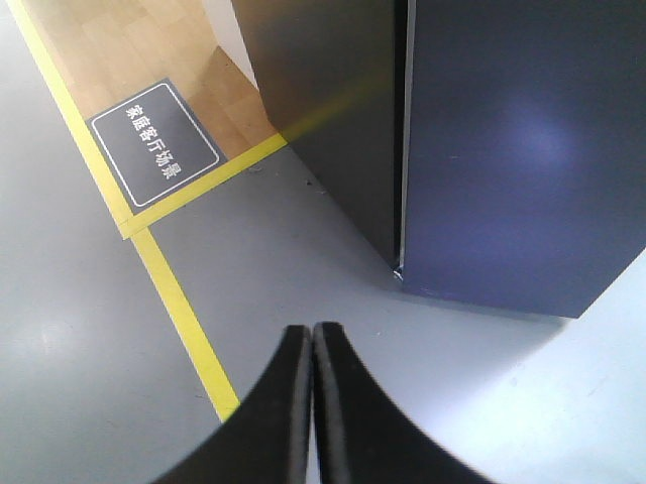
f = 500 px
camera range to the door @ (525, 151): 63.8 cm
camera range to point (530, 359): 104.1 cm
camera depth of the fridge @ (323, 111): 93.6 cm
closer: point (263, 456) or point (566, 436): Point (263, 456)
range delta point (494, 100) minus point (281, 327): -58.4 cm
